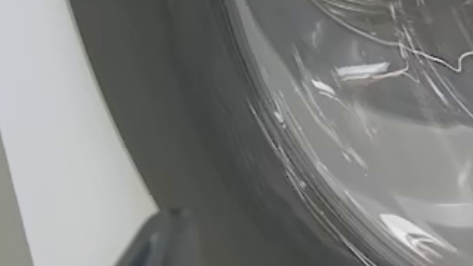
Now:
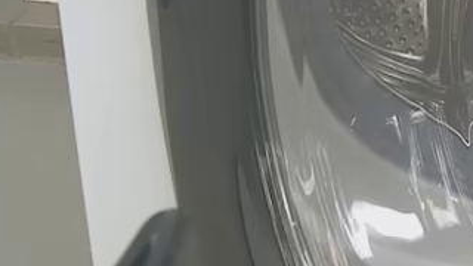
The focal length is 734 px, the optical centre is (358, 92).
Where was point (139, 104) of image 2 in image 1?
[56, 47]
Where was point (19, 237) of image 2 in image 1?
out of view
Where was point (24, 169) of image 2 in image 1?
out of view
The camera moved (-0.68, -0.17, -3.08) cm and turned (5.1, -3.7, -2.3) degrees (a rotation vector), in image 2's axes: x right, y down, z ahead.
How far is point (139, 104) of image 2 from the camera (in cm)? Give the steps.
Same point in image 1: (56, 47)
Lens distortion: small
Without the rotation = (56, 47) rotated by (-5.1, 3.7, 2.3) degrees = (111, 102)
Disparity in x = 111 - 139 = -28 px
Pixels from centre = 111 - 358 = -247 px
Depth = (focal length * move right - pixels from centre * move ahead) / disparity = (734 * (-0.68) - (-247) * (-3.08)) / (-28) = (-499.12 - 760.76) / (-28) = -1259.88 / (-28) = 45.0 cm
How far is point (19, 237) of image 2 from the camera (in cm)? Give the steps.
Same point in image 1: out of view, so can't triangulate
Estimated depth ≈ 83.7 cm
